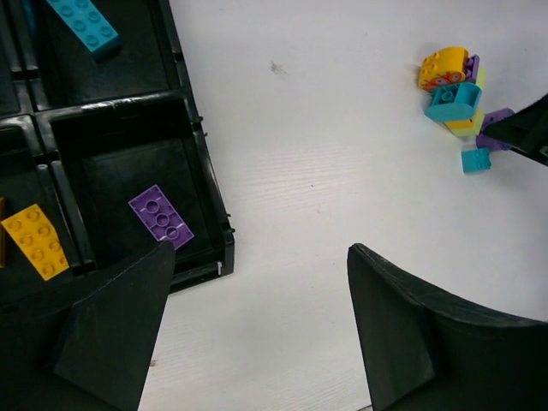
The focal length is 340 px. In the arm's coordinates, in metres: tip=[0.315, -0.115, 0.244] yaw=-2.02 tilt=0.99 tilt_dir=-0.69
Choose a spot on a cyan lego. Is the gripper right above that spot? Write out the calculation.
Cyan lego: pixel (455, 102)
Spot straight below the gripper: (193, 238)
Offset right in the picture ≈ 0.312 m
Offset up in the picture ≈ 0.171 m
Picture right, in the arm's axes = (cos(yaw), sin(yaw)) = (cos(-2.02), sin(-2.02)) = (-0.434, -0.901)
Picture up, in the arm's axes = (-sin(yaw), cos(yaw)) = (0.901, -0.434)
Move = offset right × picture right + offset up × picture up = 0.312 × (-0.434, -0.901) + 0.171 × (0.901, -0.434) = (0.019, -0.355) m
New position = tip + move = (0.315, -0.115) + (0.019, -0.355) = (0.334, -0.470) m
Distance to move = √(0.019² + (-0.355)²) = 0.356 m
Lined up (within 0.02 m)? 0.356 ≥ 0.02, so no
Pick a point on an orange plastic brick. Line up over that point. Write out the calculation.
Orange plastic brick: pixel (29, 227)
Spot straight below the gripper: (193, 238)
Offset right in the picture ≈ -0.145 m
Offset up in the picture ≈ 0.010 m
Picture right, in the arm's axes = (cos(yaw), sin(yaw)) = (cos(-2.02), sin(-2.02)) = (-0.434, -0.901)
Picture up, in the arm's axes = (-sin(yaw), cos(yaw)) = (0.901, -0.434)
Move = offset right × picture right + offset up × picture up = -0.145 × (-0.434, -0.901) + 0.010 × (0.901, -0.434) = (0.072, 0.126) m
New position = tip + move = (0.315, -0.115) + (0.072, 0.126) = (0.387, 0.011) m
Distance to move = √(0.072² + 0.126²) = 0.145 m
Lined up already (within 0.02 m)? 0.145 ≥ 0.02, so no
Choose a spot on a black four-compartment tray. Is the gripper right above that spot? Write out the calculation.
Black four-compartment tray: pixel (111, 128)
Spot straight below the gripper: (193, 238)
Offset right in the picture ≈ -0.081 m
Offset up in the picture ≈ 0.101 m
Picture right, in the arm's axes = (cos(yaw), sin(yaw)) = (cos(-2.02), sin(-2.02)) = (-0.434, -0.901)
Picture up, in the arm's axes = (-sin(yaw), cos(yaw)) = (0.901, -0.434)
Move = offset right × picture right + offset up × picture up = -0.081 × (-0.434, -0.901) + 0.101 × (0.901, -0.434) = (0.126, 0.029) m
New position = tip + move = (0.315, -0.115) + (0.126, 0.029) = (0.441, -0.086) m
Distance to move = √(0.126² + 0.029²) = 0.129 m
Lined up (within 0.02 m)? 0.129 ≥ 0.02, so no
